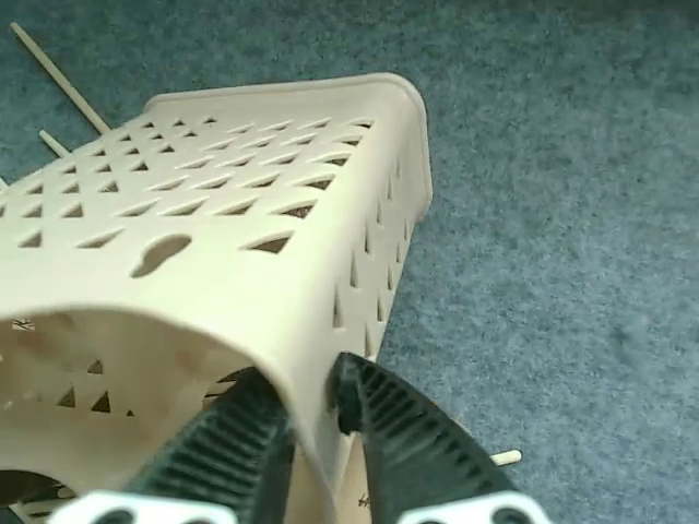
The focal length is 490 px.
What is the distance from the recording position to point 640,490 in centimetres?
24.8

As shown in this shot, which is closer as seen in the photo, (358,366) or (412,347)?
(358,366)

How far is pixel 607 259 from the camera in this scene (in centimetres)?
27.3

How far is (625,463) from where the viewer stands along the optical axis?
251mm

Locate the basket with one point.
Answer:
[220, 209]

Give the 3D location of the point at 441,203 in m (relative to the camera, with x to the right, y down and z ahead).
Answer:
(0.045, -0.034, 0.281)

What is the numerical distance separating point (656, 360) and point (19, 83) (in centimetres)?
40.5

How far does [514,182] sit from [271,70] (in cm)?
16.0

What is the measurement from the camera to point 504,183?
283mm

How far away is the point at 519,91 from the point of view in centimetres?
29.3

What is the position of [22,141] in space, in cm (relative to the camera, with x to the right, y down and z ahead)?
(-20.4, -7.3, 29.6)

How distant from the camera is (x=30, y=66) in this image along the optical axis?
30.6cm

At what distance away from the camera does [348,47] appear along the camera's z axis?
0.302 m

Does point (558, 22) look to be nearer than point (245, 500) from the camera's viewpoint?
No

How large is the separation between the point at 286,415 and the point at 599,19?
0.313 meters

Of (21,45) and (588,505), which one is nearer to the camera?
(588,505)

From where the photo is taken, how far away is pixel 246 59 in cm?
30.2

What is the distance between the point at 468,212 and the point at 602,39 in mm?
137
